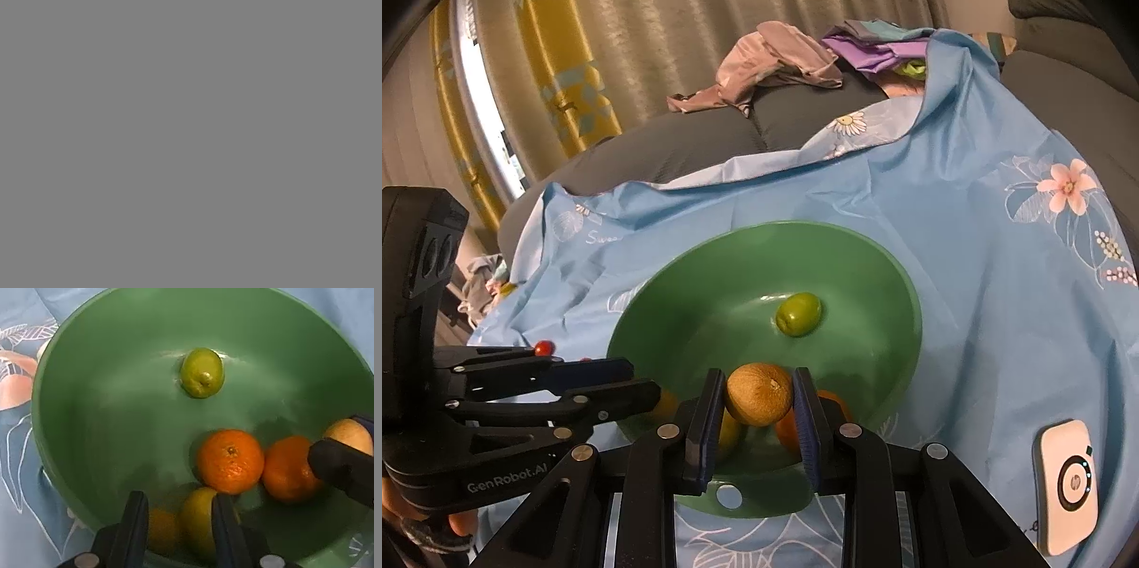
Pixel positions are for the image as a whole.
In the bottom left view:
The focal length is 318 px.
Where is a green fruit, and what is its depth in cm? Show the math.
Pixel: (202, 371)
Edges: (201, 348), (201, 399)
Apparent span = 399 - 348 = 51 px
Actual span ≈ 3.9 cm
Distance from the camera = focal length · actual span / apparent span = 318 · 3.9 / 51 = 24.3 cm
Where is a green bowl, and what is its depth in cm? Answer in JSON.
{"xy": [104, 420], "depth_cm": 21.7}
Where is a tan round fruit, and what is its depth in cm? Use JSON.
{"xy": [350, 435], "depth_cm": 12.6}
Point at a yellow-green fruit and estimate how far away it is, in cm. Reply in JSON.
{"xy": [197, 524], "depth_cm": 16.6}
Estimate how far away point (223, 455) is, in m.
0.186
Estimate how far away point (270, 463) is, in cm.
19.2
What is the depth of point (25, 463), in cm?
17.6
